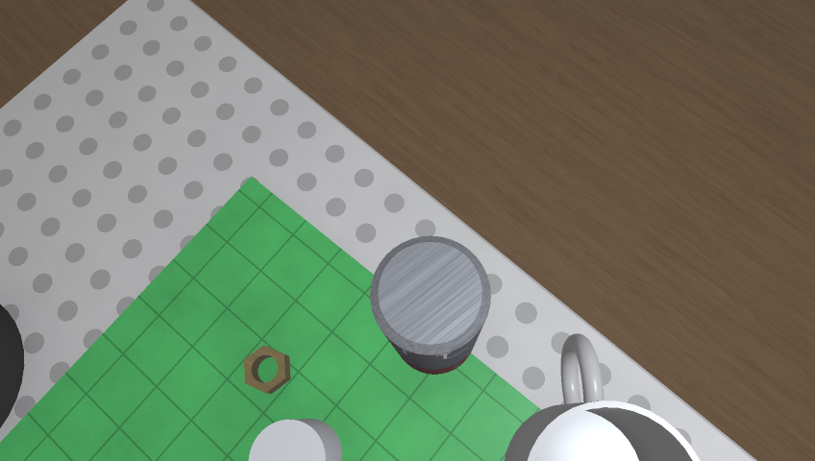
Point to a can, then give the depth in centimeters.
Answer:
(431, 302), 25.0 centimeters

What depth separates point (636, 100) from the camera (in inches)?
50.44

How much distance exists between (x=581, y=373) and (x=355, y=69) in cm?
116.1

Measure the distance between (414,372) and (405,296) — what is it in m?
0.136

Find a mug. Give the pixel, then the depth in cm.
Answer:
(594, 428), 35.2 cm

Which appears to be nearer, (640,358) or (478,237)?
(478,237)

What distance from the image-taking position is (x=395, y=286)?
0.253 m

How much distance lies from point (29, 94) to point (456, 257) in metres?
0.394

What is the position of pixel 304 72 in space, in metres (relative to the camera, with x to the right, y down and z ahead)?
(-0.240, -0.367, 1.353)

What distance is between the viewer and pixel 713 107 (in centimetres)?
126.6

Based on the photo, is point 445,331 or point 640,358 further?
point 640,358

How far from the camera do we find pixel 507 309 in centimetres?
38.4

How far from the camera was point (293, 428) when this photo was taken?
31.6cm

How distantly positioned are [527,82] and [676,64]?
0.333 metres

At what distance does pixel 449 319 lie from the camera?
248 millimetres

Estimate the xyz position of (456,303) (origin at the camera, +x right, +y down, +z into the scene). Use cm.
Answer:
(2.1, 3.1, 25.0)

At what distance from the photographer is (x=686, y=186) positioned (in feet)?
3.986

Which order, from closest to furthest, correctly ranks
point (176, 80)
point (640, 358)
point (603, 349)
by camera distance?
point (603, 349)
point (176, 80)
point (640, 358)

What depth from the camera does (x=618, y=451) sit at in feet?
1.141
